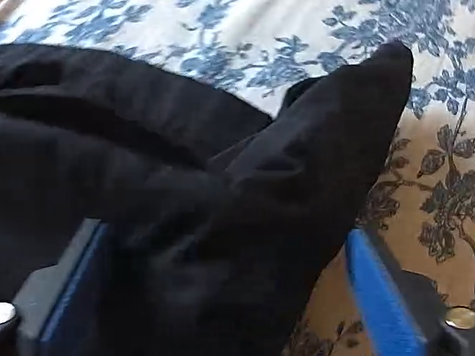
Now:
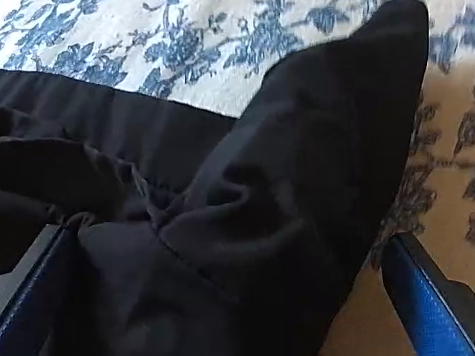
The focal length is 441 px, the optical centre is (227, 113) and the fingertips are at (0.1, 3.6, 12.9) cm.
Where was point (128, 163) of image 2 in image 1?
[176, 130]
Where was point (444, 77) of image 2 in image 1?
[416, 121]
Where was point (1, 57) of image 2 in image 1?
[51, 41]
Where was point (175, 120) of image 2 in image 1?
[223, 104]
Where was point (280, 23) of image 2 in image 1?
[294, 60]
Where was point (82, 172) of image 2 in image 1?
[132, 135]
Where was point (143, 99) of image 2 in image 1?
[194, 84]
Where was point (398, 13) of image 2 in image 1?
[397, 52]
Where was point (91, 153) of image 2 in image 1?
[141, 120]
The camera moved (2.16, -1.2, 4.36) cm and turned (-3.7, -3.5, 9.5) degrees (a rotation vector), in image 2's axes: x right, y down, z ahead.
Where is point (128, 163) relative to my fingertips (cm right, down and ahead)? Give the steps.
In image 1: (176, 130)
Lens distortion: small
With the camera's turn undone = (176, 130) rotated by (3.7, 3.5, -9.5) degrees = (204, 108)
Shift in x = 204 - 128 = 76 px
Pixels from centre = 204 - 227 = -23 px
Depth = (focal length × move right - pixels from centre × move ahead) / shift = (441 × 2.16 - (-23) × 4.36) / 76 = (952.56 - (-100.28)) / 76 = 1052.84 / 76 = 13.9 cm
Right of the camera = (x - centre x) × depth / focal length = (128 - 227) × 13.9 / 441 = -3.1 cm
Down from the camera = (y - centre y) × depth / focal length = (163 - 113) × 13.9 / 441 = 1.6 cm
From the fingertips = (right, down, depth) - fingertips = (-3.1, 1.6, 13.9) - (0.1, 3.6, 12.9) = (-3.2, -2.0, 1.0) cm
Would the fingertips close on that exact spot? maybe
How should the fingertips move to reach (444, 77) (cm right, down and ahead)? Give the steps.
In image 1: (416, 121)
Lens distortion: large, but it mostly cancels out here
With the camera's turn undone = (416, 121) rotated by (3.7, 3.5, -9.5) degrees = (446, 58)
Shift in y = 58 - 77 = -19 px
Pixels from centre = 58 - 113 = -55 px
Depth = (focal length × move down - pixels from centre × move ahead) / shift = (441 × (-1.2) - (-55) × 4.36) / (-19) = (-529.2 - (-239.8)) / (-19) = -289.4 / (-19) = 15.2 cm
Right of the camera ≈ 8.2 cm
Down from the camera ≈ -1.4 cm
From the fingertips = (right, down, depth) - fingertips = (8.2, -1.4, 15.2) - (0.1, 3.6, 12.9) = (8.1, -5.0, 2.3) cm
Would the fingertips close on that exact spot? no
